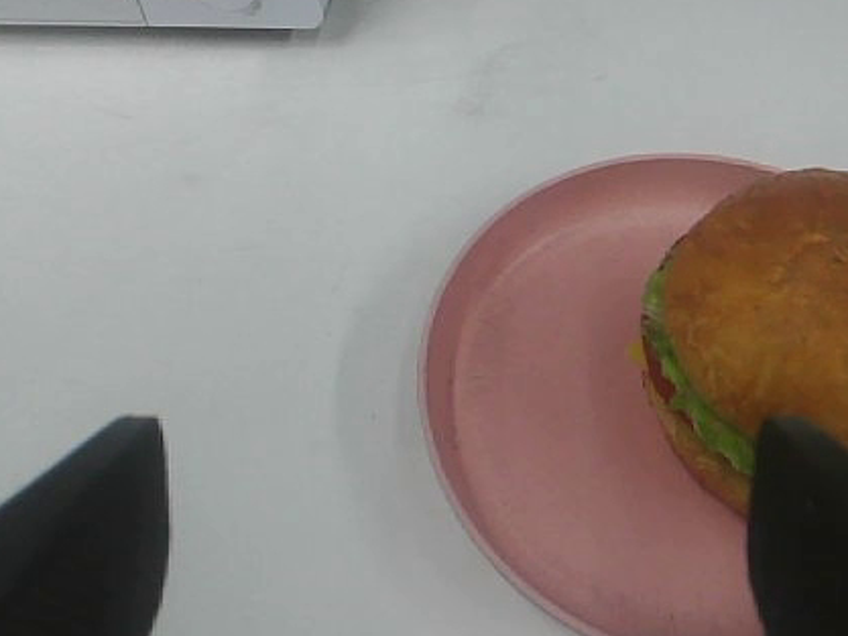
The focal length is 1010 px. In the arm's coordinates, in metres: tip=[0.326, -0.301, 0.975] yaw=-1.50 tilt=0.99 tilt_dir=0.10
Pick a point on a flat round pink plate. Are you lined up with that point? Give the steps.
Flat round pink plate: pixel (533, 425)
Where the gripper would land if lowered vertically: below the picture
Error right in the picture ≈ 0.022 m
Error up in the picture ≈ 0.123 m
Picture right, in the arm's axes = (cos(yaw), sin(yaw)) = (cos(-1.50), sin(-1.50)) = (0.071, -0.997)
Picture up, in the arm's axes = (-sin(yaw), cos(yaw)) = (0.997, 0.071)
Move = error right × picture right + error up × picture up = 0.022 × (0.071, -0.997) + 0.123 × (0.997, 0.071) = (0.124, -0.013) m
Goal = tip + move = (0.326, -0.301) + (0.124, -0.013) = (0.450, -0.314) m
Distance to move = √(0.124² + (-0.013)²) = 0.125 m
Lined up (within 0.02 m)? 0.125 ≥ 0.02, so no
